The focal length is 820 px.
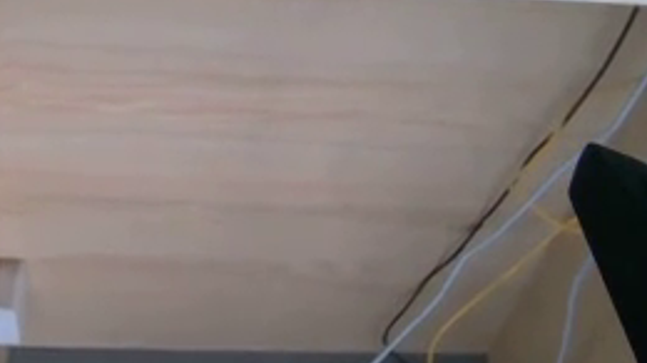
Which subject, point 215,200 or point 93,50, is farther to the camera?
point 215,200

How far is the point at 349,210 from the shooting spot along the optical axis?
3.555 feet

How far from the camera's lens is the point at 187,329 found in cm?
122.4

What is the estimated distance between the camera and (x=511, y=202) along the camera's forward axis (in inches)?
43.26

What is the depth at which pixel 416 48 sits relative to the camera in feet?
3.01

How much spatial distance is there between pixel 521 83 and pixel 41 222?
24.06 inches

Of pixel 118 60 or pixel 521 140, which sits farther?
pixel 521 140

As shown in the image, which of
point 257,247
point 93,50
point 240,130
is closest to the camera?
point 93,50

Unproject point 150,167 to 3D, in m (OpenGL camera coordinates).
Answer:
(-0.215, 0.015, -0.983)

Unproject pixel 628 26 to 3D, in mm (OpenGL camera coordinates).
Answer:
(318, 164, -931)

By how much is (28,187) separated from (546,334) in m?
0.73

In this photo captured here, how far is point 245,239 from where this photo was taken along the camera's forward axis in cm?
109.9

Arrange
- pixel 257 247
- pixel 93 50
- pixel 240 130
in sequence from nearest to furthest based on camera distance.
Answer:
pixel 93 50 < pixel 240 130 < pixel 257 247

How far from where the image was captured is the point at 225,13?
2.788ft

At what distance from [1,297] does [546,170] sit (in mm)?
715

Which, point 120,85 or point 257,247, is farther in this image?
point 257,247

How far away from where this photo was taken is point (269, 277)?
3.812ft

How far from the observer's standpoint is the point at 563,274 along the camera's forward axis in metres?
1.14

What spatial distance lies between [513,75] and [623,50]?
0.372 feet

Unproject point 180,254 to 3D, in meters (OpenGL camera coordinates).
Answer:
(-0.199, -0.102, -1.102)

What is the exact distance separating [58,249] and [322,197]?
0.36 meters

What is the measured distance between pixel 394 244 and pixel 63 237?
1.477 feet

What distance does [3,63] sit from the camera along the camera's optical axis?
0.84m
